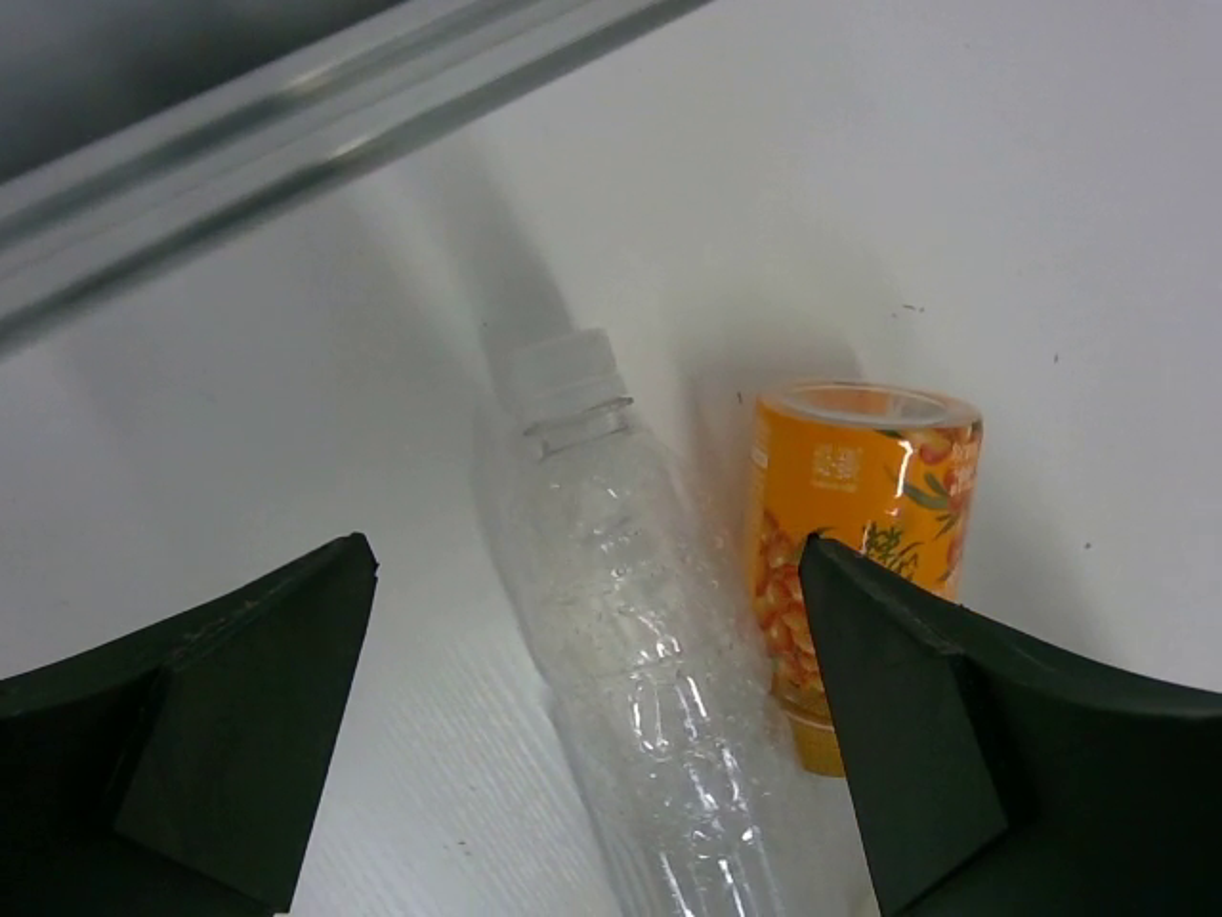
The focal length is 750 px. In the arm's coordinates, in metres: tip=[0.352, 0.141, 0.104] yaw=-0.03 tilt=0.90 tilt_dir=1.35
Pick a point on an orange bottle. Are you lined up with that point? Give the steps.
Orange bottle: at (863, 488)
Spot straight below the gripper: (541, 527)
Gap right in the image ~ 0.078 m
Gap up in the image ~ 0.010 m
Image right, in the arm's axes = (cos(yaw), sin(yaw)) = (cos(-0.03), sin(-0.03)) = (1.000, -0.030)
Image up, in the arm's axes = (-sin(yaw), cos(yaw)) = (0.030, 1.000)
Move = gap right * image right + gap up * image up = 0.078 * (1.000, -0.030) + 0.010 * (0.030, 1.000) = (0.078, 0.008) m
Goal = tip + move = (0.352, 0.141) + (0.078, 0.008) = (0.430, 0.149) m
Distance to move = sqrt(0.078**2 + 0.008**2) = 0.078 m
Lined up (within 0.02 m)? 0.078 >= 0.02, so no
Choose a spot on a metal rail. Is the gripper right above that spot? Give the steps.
Metal rail: at (306, 125)
Spot straight below the gripper: (541, 527)
Gap right in the image ~ -0.069 m
Gap up in the image ~ 0.128 m
Image right, in the arm's axes = (cos(yaw), sin(yaw)) = (cos(-0.03), sin(-0.03)) = (1.000, -0.030)
Image up, in the arm's axes = (-sin(yaw), cos(yaw)) = (0.030, 1.000)
Move = gap right * image right + gap up * image up = -0.069 * (1.000, -0.030) + 0.128 * (0.030, 1.000) = (-0.065, 0.130) m
Goal = tip + move = (0.352, 0.141) + (-0.065, 0.130) = (0.287, 0.271) m
Distance to move = sqrt((-0.065)**2 + 0.130**2) = 0.145 m
Lined up (within 0.02 m)? 0.145 >= 0.02, so no
